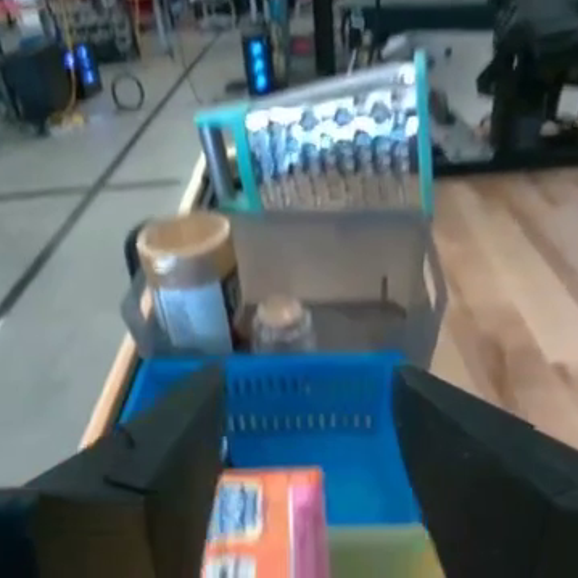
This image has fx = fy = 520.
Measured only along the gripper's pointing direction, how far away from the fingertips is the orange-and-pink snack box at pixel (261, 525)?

1.6 centimeters

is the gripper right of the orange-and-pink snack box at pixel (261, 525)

yes

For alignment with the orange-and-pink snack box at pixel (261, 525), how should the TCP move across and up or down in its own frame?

left by 1.0 centimeters; down by 5.4 centimeters

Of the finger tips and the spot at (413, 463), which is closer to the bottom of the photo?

the spot at (413, 463)

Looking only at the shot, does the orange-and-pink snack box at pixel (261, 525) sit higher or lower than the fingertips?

lower

